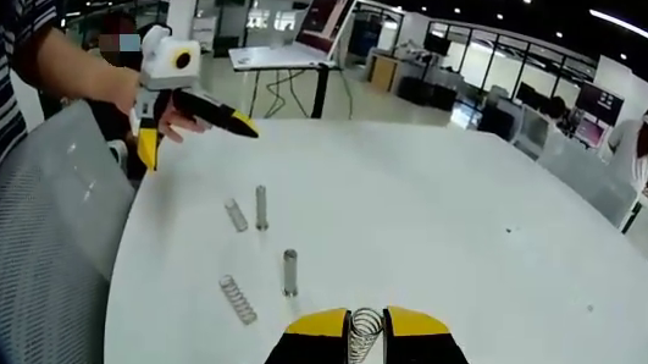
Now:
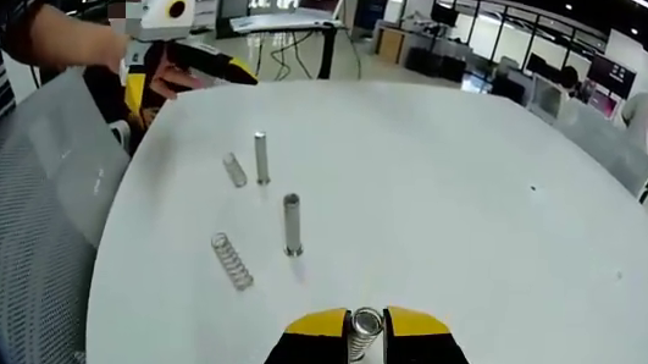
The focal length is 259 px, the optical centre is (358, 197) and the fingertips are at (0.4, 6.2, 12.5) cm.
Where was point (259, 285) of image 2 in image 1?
[261, 320]
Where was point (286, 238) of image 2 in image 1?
[284, 281]
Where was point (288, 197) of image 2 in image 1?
[288, 252]
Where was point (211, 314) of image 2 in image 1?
[221, 343]
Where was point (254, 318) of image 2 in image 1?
[258, 348]
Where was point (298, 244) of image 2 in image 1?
[294, 287]
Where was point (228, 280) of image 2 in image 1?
[235, 315]
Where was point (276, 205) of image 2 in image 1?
[275, 252]
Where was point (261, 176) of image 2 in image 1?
[260, 221]
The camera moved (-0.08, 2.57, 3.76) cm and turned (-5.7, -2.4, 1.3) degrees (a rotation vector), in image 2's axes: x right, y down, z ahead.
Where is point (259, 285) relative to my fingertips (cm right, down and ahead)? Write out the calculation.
In image 1: (261, 320)
Lens distortion: too large to triangulate
Depth by eye ~ 17.8 cm
Right of the camera ~ -7.5 cm
Down from the camera ~ 6.6 cm
Offset = (right, down, depth) - fingertips = (-7.5, 6.6, 17.8) - (0.4, 6.2, 12.5) = (-7.9, 0.4, 5.3) cm
If I closed now, would that point be between the fingertips? no
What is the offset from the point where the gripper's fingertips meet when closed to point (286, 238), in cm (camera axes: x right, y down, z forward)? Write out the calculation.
In image 1: (284, 281)
Lens distortion: too large to triangulate
Depth by eye ~ 20.0 cm
Right of the camera ~ -5.8 cm
Down from the camera ~ 3.3 cm
Offset = (right, down, depth) - fingertips = (-5.8, 3.3, 20.0) - (0.4, 6.2, 12.5) = (-6.2, -2.9, 7.5) cm
If I closed now, would that point be between the fingertips? no
